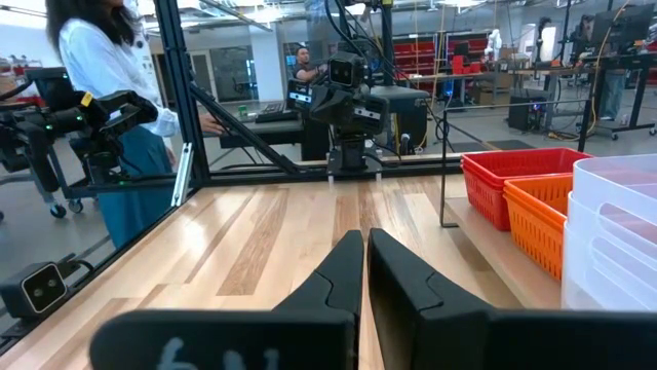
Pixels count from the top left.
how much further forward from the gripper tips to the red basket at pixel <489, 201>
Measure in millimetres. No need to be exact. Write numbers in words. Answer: two hundred eighty-seven millimetres
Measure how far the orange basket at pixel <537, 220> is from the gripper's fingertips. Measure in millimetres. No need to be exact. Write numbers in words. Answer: two hundred eighty-six millimetres
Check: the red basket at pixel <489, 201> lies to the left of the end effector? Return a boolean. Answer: false
